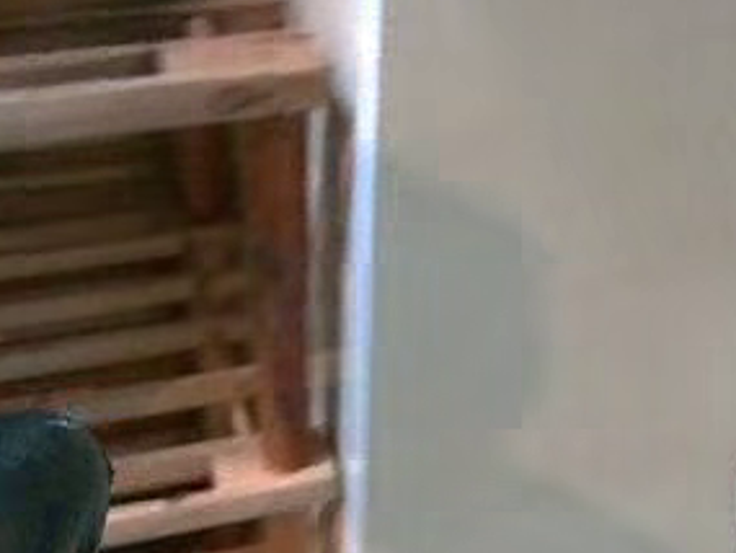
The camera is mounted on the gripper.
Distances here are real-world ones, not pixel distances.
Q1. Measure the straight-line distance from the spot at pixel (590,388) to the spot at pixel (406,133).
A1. About 0.15 metres, straight-line.

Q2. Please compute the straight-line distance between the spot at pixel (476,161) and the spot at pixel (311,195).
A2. Just about 0.06 metres.

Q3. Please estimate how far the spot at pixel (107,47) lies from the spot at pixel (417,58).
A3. Looks like 0.11 metres.

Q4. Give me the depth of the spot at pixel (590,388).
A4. 0.42 metres or so.

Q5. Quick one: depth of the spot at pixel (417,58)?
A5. Somewhere near 0.32 metres.

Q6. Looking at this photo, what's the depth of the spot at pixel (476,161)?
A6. It's roughly 0.34 metres from the lens.

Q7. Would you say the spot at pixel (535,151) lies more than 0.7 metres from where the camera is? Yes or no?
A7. no

